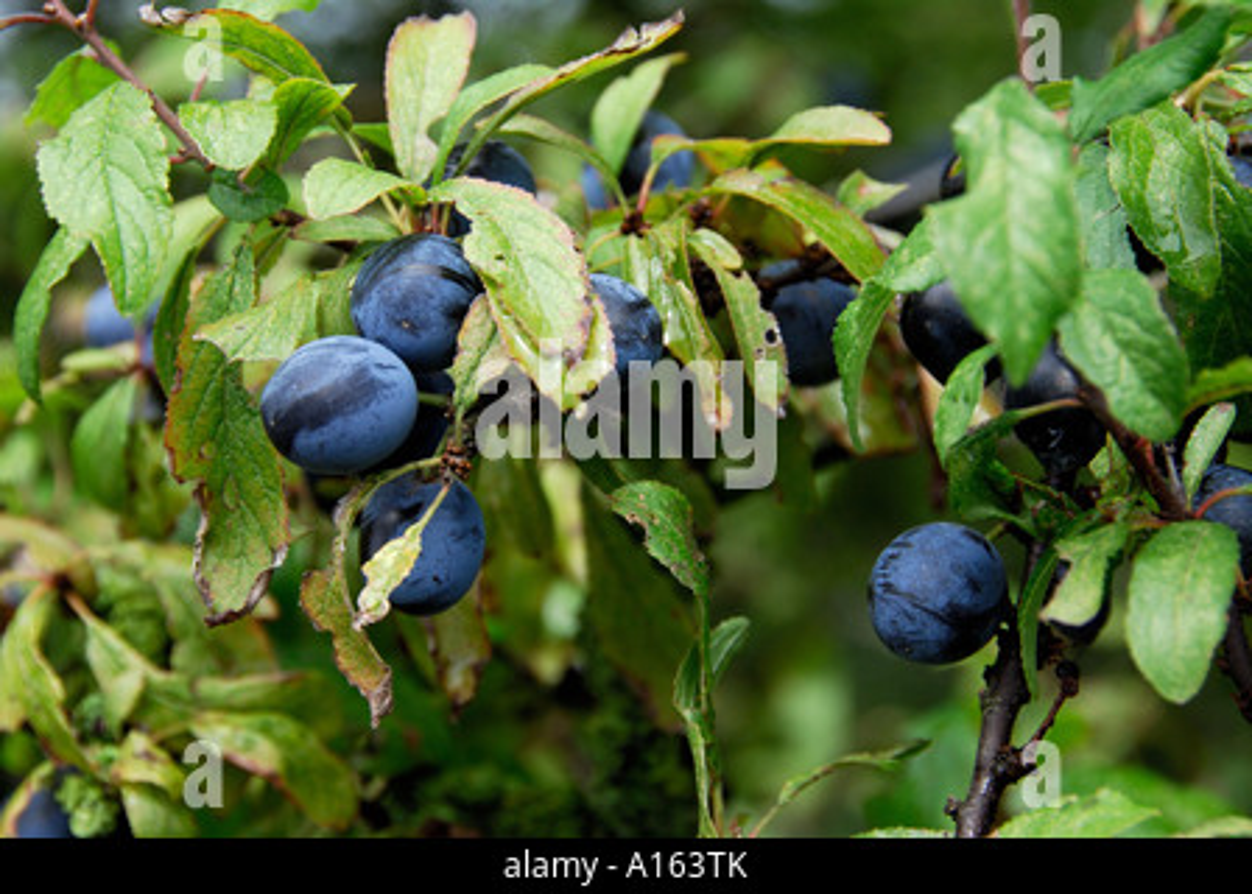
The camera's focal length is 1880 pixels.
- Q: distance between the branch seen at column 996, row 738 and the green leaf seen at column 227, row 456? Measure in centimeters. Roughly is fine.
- 9 cm
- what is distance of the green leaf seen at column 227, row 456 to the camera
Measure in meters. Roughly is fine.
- 0.21 m
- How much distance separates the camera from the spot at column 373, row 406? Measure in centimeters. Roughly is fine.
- 19 cm
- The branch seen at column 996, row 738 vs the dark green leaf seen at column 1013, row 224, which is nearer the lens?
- the dark green leaf
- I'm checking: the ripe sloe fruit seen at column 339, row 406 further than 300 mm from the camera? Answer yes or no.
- no
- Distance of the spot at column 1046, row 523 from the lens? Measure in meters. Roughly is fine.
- 0.19 m
